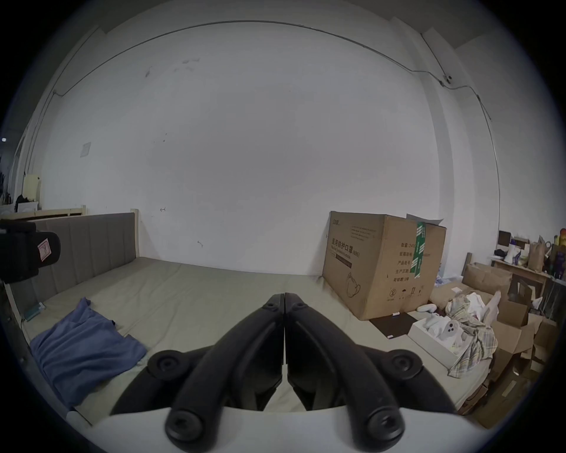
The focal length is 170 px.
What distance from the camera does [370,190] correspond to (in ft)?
3.97

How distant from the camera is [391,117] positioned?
1158 millimetres

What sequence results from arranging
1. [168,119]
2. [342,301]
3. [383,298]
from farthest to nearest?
[168,119] > [342,301] > [383,298]

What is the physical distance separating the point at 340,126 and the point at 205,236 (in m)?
1.32

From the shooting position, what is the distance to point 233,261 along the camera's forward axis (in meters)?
1.14

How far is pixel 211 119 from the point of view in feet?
3.29

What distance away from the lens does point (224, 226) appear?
3.628 feet

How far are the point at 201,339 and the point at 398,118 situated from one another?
215.8 cm

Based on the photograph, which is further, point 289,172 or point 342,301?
point 289,172

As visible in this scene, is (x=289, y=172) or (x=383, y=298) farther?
(x=289, y=172)

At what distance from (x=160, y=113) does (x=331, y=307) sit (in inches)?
72.49

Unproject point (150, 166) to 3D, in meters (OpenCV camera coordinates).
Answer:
(-1.023, -0.466, 0.972)

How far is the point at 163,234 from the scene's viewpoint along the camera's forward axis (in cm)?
104.6

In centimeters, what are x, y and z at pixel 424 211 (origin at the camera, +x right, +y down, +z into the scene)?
(145.3, -15.7, 131.7)

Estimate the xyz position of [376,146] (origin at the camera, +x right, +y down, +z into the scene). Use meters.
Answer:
(0.791, -0.679, 1.174)

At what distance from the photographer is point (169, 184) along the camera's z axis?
3.335 feet

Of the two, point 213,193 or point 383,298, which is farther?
point 213,193

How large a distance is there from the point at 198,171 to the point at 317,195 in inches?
33.89

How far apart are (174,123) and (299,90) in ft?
3.35

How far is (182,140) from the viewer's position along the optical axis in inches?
38.96

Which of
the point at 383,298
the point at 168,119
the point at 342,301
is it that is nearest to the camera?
the point at 383,298

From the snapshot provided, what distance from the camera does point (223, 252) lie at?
112.2 cm

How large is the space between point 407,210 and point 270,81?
5.375ft
